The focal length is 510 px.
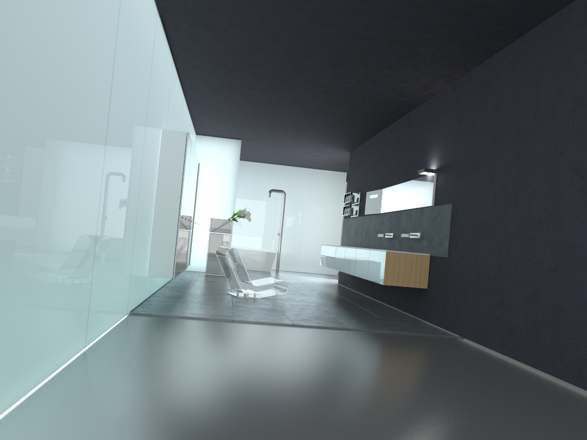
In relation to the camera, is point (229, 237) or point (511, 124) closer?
point (511, 124)

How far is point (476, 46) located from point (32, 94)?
18.2ft

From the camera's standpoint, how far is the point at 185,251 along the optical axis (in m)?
9.23

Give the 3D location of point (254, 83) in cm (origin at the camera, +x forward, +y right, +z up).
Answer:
(896, -69, 260)

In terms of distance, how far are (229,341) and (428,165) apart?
4.99 m

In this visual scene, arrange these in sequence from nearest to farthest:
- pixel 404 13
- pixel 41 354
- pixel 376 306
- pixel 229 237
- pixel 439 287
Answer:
pixel 41 354
pixel 404 13
pixel 439 287
pixel 376 306
pixel 229 237

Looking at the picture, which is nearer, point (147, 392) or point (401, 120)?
point (147, 392)

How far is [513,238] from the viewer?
5852 millimetres

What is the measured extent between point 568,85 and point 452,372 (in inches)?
122

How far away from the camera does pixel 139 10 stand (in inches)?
207

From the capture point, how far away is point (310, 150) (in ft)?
49.0

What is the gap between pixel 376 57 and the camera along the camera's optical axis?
7.18 m

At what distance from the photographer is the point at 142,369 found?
13.0 feet

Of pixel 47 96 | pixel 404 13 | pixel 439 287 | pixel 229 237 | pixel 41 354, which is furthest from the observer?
pixel 229 237

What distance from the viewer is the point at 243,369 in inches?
166

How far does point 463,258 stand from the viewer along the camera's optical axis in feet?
23.1

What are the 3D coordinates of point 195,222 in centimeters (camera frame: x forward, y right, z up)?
(1137, -219, 19)

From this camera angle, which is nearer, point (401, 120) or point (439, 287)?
point (439, 287)

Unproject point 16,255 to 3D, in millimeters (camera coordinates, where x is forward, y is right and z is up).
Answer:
(2758, -1501, -131)

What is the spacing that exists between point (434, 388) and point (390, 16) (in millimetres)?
4154

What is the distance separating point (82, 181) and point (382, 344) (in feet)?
12.4

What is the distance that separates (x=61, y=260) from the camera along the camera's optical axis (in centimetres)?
352

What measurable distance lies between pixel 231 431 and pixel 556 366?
3547 mm
